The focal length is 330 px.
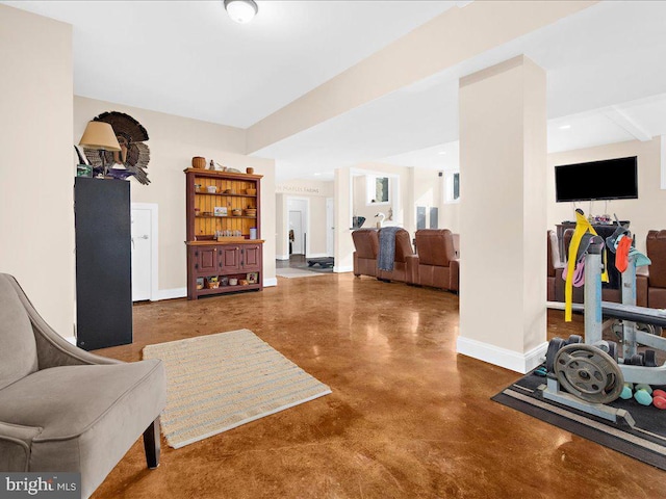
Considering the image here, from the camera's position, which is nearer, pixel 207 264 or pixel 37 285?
pixel 37 285

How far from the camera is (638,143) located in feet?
21.0

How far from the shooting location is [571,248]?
6.68 ft

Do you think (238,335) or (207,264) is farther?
(207,264)

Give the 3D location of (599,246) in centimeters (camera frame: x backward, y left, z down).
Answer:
(-194, -155, -2)

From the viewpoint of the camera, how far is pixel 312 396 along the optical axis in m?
2.01

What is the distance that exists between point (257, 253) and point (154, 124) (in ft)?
7.82

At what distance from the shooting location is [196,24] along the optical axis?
2812 mm

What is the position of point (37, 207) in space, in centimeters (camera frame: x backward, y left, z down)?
(-256, 225, -32)

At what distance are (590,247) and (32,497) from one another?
2641 millimetres

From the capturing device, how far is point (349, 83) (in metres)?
3.57

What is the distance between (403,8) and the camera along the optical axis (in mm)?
2586

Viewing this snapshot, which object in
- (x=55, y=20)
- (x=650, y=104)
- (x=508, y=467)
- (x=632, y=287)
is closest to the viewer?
(x=508, y=467)

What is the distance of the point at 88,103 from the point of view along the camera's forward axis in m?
4.32

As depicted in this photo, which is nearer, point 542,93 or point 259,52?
point 542,93

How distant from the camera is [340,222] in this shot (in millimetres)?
7965

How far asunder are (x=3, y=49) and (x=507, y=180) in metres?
3.82

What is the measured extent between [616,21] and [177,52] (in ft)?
11.5

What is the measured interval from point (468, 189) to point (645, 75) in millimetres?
1758

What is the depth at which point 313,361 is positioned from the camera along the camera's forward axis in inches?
102

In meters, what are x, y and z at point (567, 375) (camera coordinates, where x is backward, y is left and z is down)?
(-1.89, -1.32, 0.71)

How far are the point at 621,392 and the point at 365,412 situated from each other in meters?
1.37

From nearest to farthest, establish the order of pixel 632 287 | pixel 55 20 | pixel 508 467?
pixel 508 467 → pixel 632 287 → pixel 55 20
